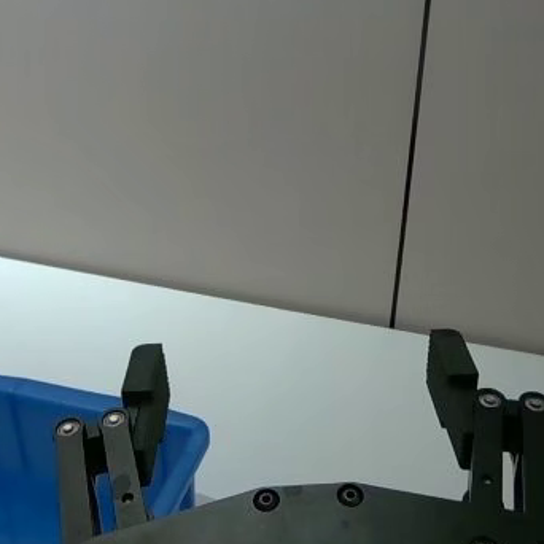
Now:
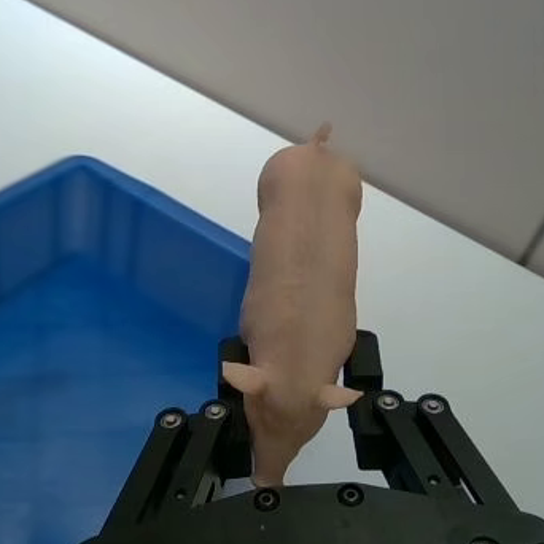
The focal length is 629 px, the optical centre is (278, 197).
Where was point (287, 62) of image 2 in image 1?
[131, 219]
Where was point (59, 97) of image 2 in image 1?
out of view
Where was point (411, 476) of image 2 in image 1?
on the gripper
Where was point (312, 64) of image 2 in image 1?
[154, 214]
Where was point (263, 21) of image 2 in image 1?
[99, 190]
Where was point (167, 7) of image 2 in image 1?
[10, 202]
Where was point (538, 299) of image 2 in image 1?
[409, 353]
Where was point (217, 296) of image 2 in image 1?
hidden
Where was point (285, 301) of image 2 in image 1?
hidden
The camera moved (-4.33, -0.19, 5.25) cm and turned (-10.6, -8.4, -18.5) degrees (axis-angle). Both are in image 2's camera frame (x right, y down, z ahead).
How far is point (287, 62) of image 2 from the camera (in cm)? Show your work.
Same point in image 1: (131, 219)
Lens distortion: small
Corrected for the turn = (131, 219) rotated by (10.6, 8.4, 18.5) degrees = (242, 71)
Parallax in x = 242 − 287 = -45 px
Pixels from centre = 242 − 278 = -36 px
Depth = (focal length × move right − pixels from centre × move ahead) / parallax = (629 × (-4.33) − (-36) × 5.25) / (-45) = (-2723.57 − (-189)) / (-45) = -2534.57 / (-45) = 56.3 cm
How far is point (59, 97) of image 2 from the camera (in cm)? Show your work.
Same point in image 1: out of view, so can't triangulate
Depth ≈ 55.3 cm
